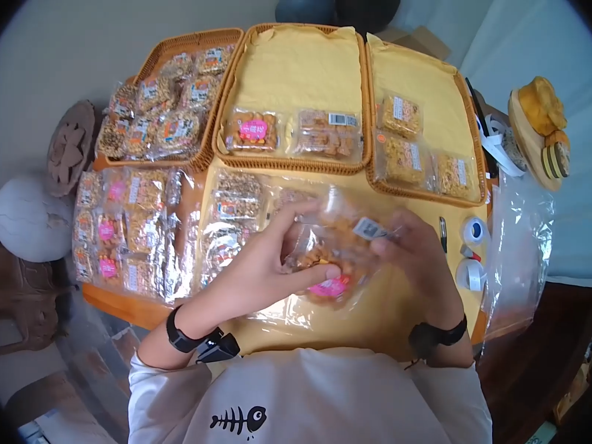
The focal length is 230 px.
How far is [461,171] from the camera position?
0.989 ft

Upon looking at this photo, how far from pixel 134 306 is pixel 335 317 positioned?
397 mm

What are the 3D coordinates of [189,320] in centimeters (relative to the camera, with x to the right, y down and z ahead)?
(-12.1, 11.3, 22.3)

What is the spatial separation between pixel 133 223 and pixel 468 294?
0.64 m

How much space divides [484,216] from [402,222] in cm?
28.5

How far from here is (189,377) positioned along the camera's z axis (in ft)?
0.83

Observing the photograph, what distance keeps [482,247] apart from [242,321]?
46.8 cm

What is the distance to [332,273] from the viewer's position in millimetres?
234

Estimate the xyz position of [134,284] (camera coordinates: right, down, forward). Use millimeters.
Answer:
(-263, 102, 293)

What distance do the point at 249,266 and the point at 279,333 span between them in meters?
0.18

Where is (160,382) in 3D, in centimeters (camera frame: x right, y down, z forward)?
(-17.8, 21.1, 20.3)

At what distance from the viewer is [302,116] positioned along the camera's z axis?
1.051 feet

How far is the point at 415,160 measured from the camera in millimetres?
302

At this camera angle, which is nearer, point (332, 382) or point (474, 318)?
point (332, 382)

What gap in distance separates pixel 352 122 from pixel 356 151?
0.152ft

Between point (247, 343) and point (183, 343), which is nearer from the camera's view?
point (183, 343)

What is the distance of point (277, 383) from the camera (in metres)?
0.23

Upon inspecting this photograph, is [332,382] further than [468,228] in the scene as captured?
No

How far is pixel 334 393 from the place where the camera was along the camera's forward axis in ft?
0.68

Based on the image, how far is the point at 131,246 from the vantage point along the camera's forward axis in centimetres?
30.8

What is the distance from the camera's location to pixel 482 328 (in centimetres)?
33.1
